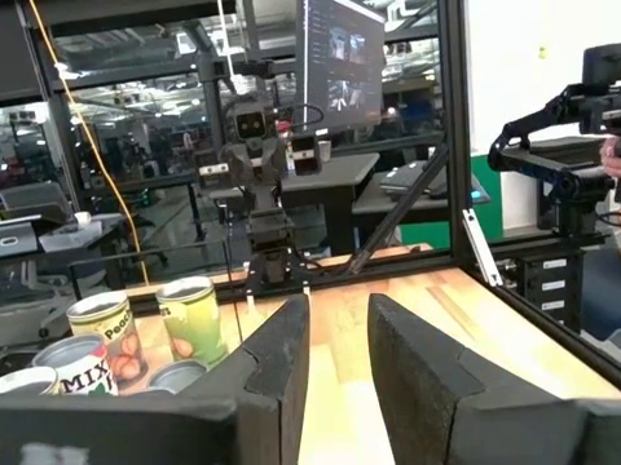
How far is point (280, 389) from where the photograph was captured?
6.0cm

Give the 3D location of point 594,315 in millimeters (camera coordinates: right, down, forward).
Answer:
(772, 228, 1151)

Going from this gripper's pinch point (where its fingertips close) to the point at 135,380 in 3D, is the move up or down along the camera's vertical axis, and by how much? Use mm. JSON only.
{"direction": "down", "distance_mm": 152}

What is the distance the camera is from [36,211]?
1970mm

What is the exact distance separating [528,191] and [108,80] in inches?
136.07

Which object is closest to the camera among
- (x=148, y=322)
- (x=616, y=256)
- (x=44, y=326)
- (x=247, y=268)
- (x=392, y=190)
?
(x=148, y=322)

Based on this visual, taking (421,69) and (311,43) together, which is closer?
(311,43)

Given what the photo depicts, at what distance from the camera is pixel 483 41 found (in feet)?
10.057

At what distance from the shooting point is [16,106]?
10.304 ft

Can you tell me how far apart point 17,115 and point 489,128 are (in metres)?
3.629

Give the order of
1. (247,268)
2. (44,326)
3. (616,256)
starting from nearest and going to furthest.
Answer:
(247,268) → (616,256) → (44,326)

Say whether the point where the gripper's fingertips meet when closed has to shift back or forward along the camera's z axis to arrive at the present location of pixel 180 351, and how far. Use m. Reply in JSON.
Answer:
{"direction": "forward", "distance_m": 0.360}

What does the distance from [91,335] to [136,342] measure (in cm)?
7.0

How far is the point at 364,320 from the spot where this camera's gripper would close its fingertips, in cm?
56.2

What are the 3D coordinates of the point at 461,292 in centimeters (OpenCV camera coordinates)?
(25.1, 10.1, 70.5)

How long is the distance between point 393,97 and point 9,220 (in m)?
2.800

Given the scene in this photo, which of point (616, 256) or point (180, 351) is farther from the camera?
point (616, 256)

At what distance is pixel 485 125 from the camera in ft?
10.539

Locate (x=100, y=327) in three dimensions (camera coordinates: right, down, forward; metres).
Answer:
(-0.229, 0.104, 0.445)

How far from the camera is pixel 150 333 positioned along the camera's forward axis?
70.7 cm

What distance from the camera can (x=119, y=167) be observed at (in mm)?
3408

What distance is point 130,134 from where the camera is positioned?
3.383 metres

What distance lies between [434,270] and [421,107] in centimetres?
296.5

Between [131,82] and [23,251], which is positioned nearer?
[23,251]

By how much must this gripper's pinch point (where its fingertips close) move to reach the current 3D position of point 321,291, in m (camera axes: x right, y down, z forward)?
(0.013, 0.090, 0.675)

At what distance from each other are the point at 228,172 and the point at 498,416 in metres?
0.600

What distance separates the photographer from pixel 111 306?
0.460 metres
